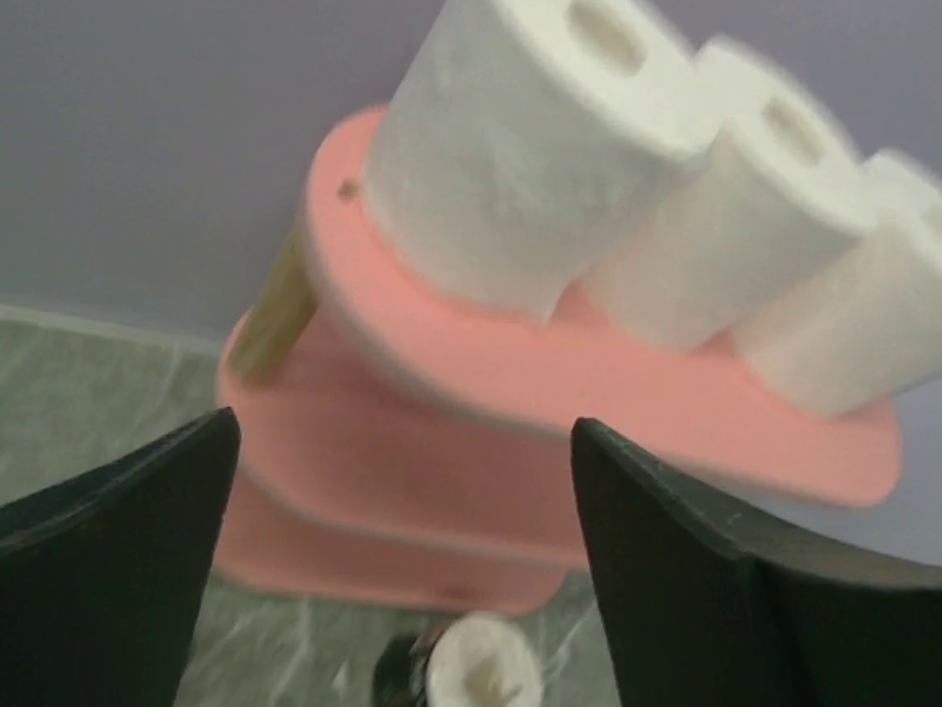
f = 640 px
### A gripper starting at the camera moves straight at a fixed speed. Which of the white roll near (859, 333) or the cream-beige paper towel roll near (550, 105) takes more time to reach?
the white roll

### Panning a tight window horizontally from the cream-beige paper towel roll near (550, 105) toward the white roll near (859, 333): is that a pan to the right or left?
right

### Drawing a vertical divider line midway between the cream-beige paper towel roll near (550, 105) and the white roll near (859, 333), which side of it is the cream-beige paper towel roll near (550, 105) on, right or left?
left

